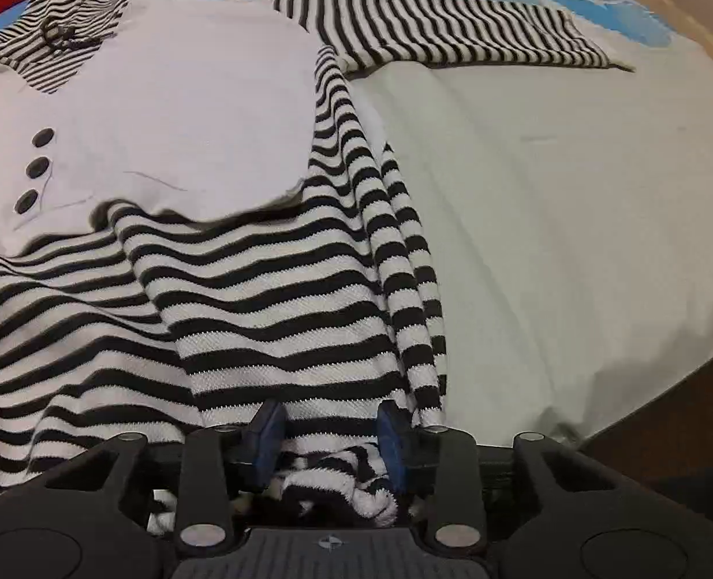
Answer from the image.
Estimate depth: the pale sheet seen at (566, 182). Use millimeters. Roughly is fine. Answer in a sentence. Answer: The camera sees the pale sheet seen at (566, 182) at a depth of 263 mm.
Estimate depth: the point at (609, 306). Use millimeters. Roughly is fine. Answer in a sentence. Answer: The camera sees the point at (609, 306) at a depth of 213 mm.
Estimate depth: the point at (15, 344). Use millimeters. Roughly is fine. Answer in a sentence. Answer: The camera sees the point at (15, 344) at a depth of 143 mm.
Estimate depth: the point at (175, 281). Use millimeters. Roughly is fine. Answer in a sentence. Answer: The camera sees the point at (175, 281) at a depth of 175 mm.
